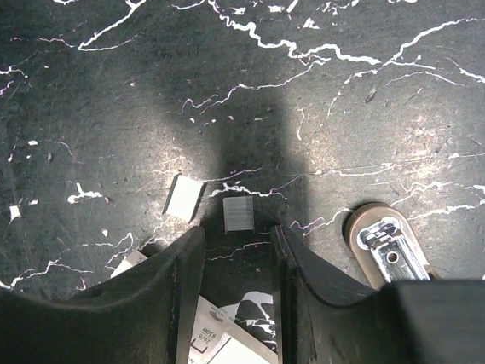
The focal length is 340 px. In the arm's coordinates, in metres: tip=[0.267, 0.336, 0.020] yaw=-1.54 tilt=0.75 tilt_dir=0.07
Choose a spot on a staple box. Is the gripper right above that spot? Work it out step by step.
Staple box: pixel (230, 353)
Spot straight below the gripper: (238, 230)
Offset right in the picture: about -0.003 m
Offset up in the picture: about -0.055 m
Picture right, in the arm's axes = (cos(yaw), sin(yaw)) = (cos(-1.54), sin(-1.54)) = (0.031, -1.000)
Picture up, in the arm's axes = (-sin(yaw), cos(yaw)) = (1.000, 0.031)
Move = offset right * picture right + offset up * picture up = -0.003 * (0.031, -1.000) + (-0.055) * (1.000, 0.031) = (-0.055, 0.001) m
New position = tip + move = (0.267, 0.336) + (-0.055, 0.001) = (0.212, 0.337) m
Length of the move = sqrt((-0.055)^2 + 0.001^2) = 0.055 m
Lined up (within 0.02 m)? 0.055 >= 0.02, so no
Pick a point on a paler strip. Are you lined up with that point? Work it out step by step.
Paler strip: pixel (185, 197)
Spot straight below the gripper: (238, 230)
Offset right in the picture: about -0.023 m
Offset up in the picture: about 0.015 m
Picture right, in the arm's axes = (cos(yaw), sin(yaw)) = (cos(-1.54), sin(-1.54)) = (0.031, -1.000)
Picture up, in the arm's axes = (-sin(yaw), cos(yaw)) = (1.000, 0.031)
Move = offset right * picture right + offset up * picture up = -0.023 * (0.031, -1.000) + 0.015 * (1.000, 0.031) = (0.014, 0.023) m
New position = tip + move = (0.267, 0.336) + (0.014, 0.023) = (0.281, 0.359) m
Length of the move = sqrt(0.014^2 + 0.023^2) = 0.027 m
Lined up (within 0.02 m)? 0.027 >= 0.02, so no
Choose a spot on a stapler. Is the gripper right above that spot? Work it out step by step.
Stapler: pixel (387, 251)
Spot straight below the gripper: (238, 230)
Offset right in the picture: about 0.063 m
Offset up in the picture: about -0.006 m
Picture right, in the arm's axes = (cos(yaw), sin(yaw)) = (cos(-1.54), sin(-1.54)) = (0.031, -1.000)
Picture up, in the arm's axes = (-sin(yaw), cos(yaw)) = (1.000, 0.031)
Move = offset right * picture right + offset up * picture up = 0.063 * (0.031, -1.000) + (-0.006) * (1.000, 0.031) = (-0.004, -0.063) m
New position = tip + move = (0.267, 0.336) + (-0.004, -0.063) = (0.263, 0.273) m
Length of the move = sqrt((-0.004)^2 + (-0.063)^2) = 0.063 m
Lined up (within 0.02 m)? 0.063 >= 0.02, so no
